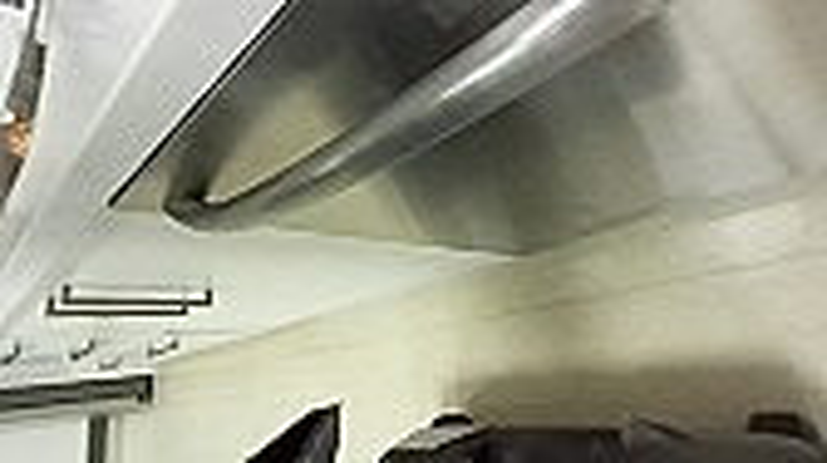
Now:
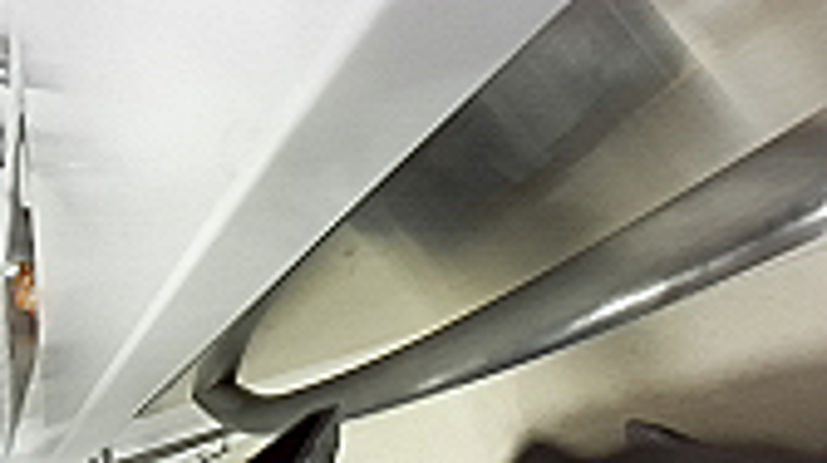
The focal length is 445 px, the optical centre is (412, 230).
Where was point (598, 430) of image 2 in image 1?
[519, 395]
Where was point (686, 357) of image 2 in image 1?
[614, 342]
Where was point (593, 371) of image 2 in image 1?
[529, 341]
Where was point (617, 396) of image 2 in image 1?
[545, 367]
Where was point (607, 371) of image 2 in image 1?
[542, 343]
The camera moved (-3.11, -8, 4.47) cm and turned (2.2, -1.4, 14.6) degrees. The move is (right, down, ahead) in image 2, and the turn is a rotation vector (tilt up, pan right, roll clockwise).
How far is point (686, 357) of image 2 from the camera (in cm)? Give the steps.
In image 1: (614, 342)
Lens distortion: small
With the camera's turn undone = (614, 342) rotated by (-2.2, 1.4, -14.6) degrees = (653, 304)
Disparity in y = 304 − 357 = -53 px
Pixels from centre = 304 − 230 = 74 px
Depth = (focal length × move down − pixels from centre × move ahead) ÷ disparity = (445 × (-8) − 74 × 4.47) ÷ (-53) = (-3560 − 330.78) ÷ (-53) = -3890.78 ÷ (-53) = 73.4 cm
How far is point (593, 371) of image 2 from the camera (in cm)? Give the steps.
In image 1: (529, 341)
Lens distortion: small
With the camera's turn undone = (529, 341) rotated by (-2.2, 1.4, -14.6) degrees = (569, 325)
Disparity in y = 325 − 371 = -46 px
Pixels from centre = 325 − 230 = 95 px
Depth = (focal length × move down − pixels from centre × move ahead) ÷ disparity = (445 × (-8) − 95 × 4.47) ÷ (-46) = (-3560 − 424.65) ÷ (-46) = -3984.65 ÷ (-46) = 86.6 cm
